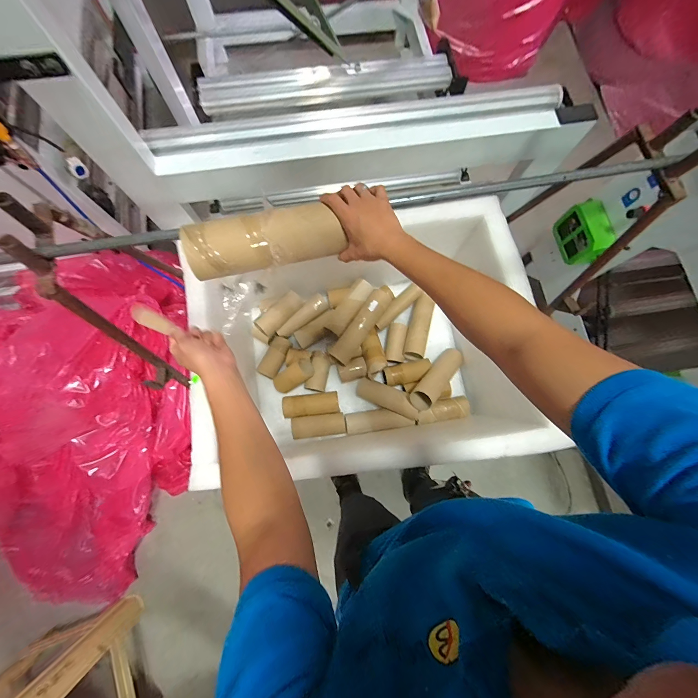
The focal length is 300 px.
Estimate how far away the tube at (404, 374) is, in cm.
116.3
